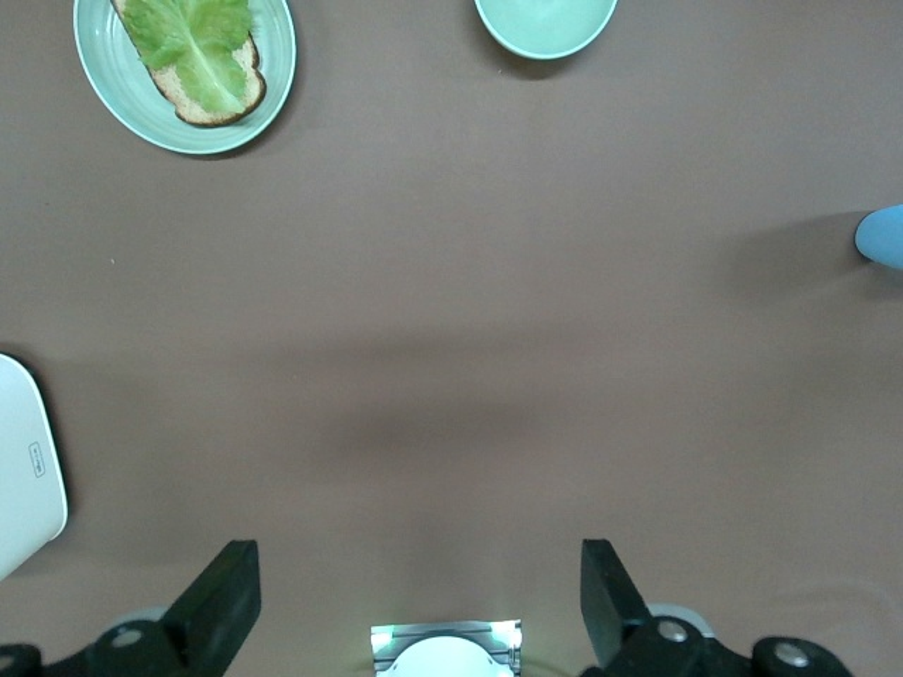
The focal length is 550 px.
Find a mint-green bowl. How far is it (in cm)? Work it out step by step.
Position in the image: (541, 28)
Opposite edges: (487, 29), (603, 29)
Span in pixels = 603 - 487 = 116 px
True span ≈ 10.7 cm
Distance = focal length × true span / span in pixels = 550 × 10.7 / 116 = 50.7 cm
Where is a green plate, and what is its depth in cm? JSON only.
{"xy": [120, 81], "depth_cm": 51.9}
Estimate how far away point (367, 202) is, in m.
0.57
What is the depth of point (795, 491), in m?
0.69
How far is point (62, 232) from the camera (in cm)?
56.2
